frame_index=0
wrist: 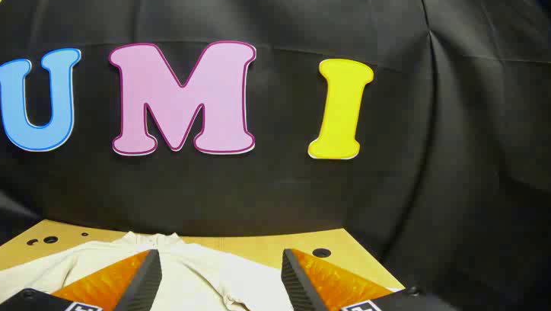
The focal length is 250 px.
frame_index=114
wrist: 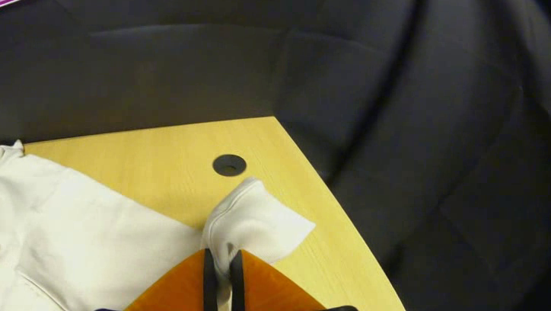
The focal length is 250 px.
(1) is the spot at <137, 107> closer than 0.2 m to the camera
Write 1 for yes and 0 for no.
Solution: 0
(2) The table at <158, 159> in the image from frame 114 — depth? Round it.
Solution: 0.36 m
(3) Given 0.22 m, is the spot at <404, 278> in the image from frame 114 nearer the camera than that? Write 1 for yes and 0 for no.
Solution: 0
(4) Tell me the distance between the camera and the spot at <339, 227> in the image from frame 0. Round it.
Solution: 0.80 m
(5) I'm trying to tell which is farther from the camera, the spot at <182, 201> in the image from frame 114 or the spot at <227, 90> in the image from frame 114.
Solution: the spot at <227, 90> in the image from frame 114
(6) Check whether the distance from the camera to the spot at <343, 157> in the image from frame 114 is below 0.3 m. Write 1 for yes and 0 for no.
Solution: 0
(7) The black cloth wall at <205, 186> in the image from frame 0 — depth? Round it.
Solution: 0.63 m
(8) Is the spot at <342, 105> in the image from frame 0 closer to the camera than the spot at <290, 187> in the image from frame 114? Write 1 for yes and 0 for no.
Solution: 0
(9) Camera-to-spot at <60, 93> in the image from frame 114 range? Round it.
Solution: 0.27 m
